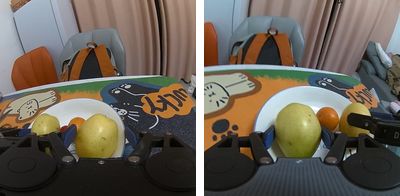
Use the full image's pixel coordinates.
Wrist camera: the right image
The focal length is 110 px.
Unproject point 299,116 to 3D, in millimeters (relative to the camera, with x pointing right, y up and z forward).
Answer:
(-3, -20, 124)

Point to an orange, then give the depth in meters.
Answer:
(327, 118), 0.179 meters

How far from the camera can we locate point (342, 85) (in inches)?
14.13

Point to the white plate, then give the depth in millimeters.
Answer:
(299,93), 218 millimeters

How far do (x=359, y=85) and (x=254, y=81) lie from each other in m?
0.366

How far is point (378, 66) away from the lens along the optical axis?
1523 mm

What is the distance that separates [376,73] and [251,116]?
2025mm

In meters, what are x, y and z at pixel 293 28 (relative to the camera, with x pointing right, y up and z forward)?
(-0.049, 0.425, 0.594)

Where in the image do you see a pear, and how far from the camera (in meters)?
[298,129], 0.116 meters

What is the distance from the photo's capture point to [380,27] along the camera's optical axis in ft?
4.367

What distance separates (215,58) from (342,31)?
1509 mm

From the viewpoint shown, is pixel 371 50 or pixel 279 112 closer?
pixel 279 112

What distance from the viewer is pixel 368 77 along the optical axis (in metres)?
1.599

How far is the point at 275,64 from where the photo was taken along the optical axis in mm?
530

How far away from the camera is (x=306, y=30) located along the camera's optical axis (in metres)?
1.226

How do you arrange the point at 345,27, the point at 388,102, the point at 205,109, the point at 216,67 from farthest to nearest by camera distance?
the point at 345,27 → the point at 388,102 → the point at 216,67 → the point at 205,109

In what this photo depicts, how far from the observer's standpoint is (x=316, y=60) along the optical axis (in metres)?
1.511

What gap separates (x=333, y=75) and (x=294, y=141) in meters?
0.337

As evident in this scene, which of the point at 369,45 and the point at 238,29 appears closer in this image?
the point at 238,29

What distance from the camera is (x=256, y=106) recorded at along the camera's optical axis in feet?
0.697
